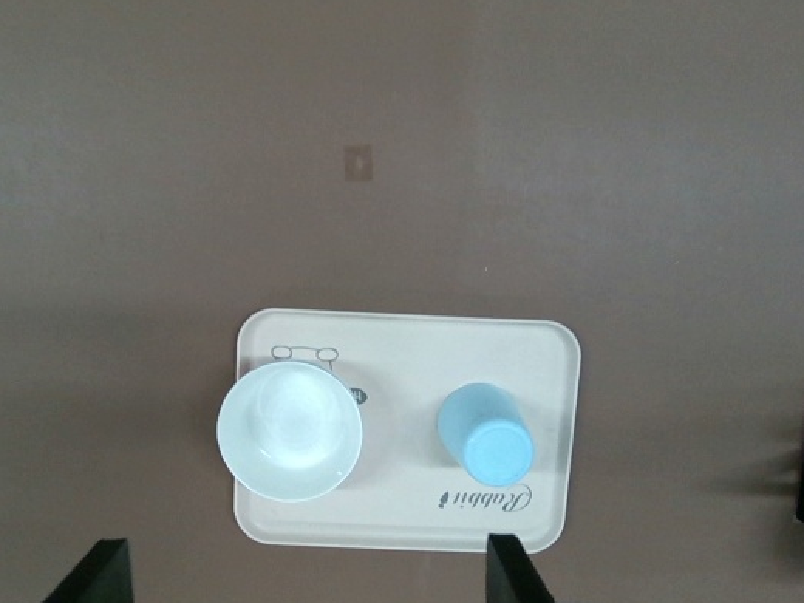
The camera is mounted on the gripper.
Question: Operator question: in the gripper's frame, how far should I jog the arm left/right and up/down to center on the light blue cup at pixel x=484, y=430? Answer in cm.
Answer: 11.5 centimetres to the right, 5.0 centimetres down

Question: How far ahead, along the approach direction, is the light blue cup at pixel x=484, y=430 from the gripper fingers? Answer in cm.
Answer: 29.8 centimetres

